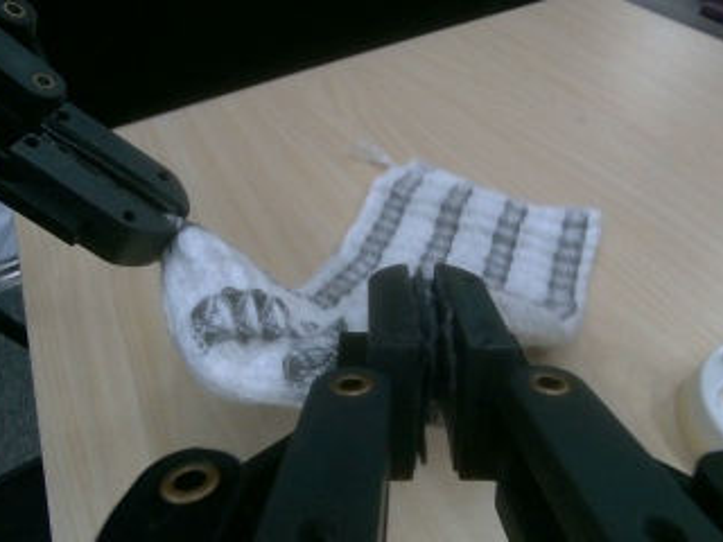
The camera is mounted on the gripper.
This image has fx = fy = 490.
range to the spot at (493, 457): 77 millimetres
range to the spot at (206, 263): 125 millimetres
range to the spot at (462, 452): 78 millimetres
range to the spot at (358, 436): 58 millimetres
range to the spot at (656, 129): 350 millimetres
